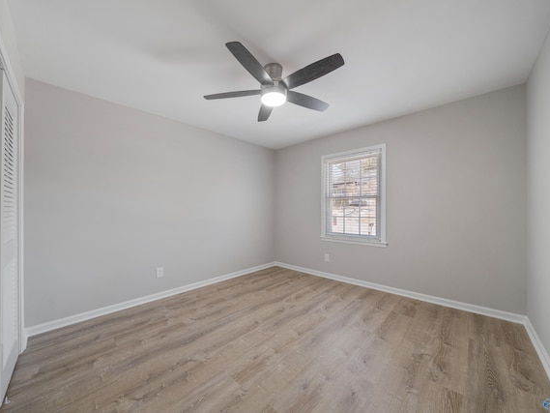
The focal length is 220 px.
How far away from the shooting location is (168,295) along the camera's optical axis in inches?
124

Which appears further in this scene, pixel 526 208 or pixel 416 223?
pixel 416 223

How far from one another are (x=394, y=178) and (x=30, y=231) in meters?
4.39

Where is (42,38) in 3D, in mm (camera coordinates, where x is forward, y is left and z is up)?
(1727, 1831, 1323)

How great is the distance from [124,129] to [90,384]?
2.63 metres

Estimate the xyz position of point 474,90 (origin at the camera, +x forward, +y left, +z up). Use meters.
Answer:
(2.51, -2.25, 1.31)

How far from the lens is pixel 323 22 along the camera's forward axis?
159 cm

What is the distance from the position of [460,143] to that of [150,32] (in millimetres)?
3454

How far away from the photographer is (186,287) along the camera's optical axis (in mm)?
3358

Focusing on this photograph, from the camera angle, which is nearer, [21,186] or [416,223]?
[21,186]

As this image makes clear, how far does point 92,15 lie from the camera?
1.53 meters

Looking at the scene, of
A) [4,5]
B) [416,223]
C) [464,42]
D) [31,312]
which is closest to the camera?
[4,5]

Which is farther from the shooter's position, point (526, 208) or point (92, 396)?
point (526, 208)

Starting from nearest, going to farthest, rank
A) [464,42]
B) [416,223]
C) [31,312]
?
[464,42] < [31,312] < [416,223]

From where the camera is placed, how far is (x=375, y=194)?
3476 mm

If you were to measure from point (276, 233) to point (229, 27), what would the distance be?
12.4 feet

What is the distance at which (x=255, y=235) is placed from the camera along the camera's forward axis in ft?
14.7

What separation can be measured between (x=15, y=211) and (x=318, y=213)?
382 centimetres

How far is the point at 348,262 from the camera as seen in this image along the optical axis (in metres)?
3.75

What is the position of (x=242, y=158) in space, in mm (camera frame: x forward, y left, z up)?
(4219, 624, 924)

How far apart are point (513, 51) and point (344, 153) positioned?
211 cm

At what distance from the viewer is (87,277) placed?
2.52 m

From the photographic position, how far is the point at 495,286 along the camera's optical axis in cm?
253
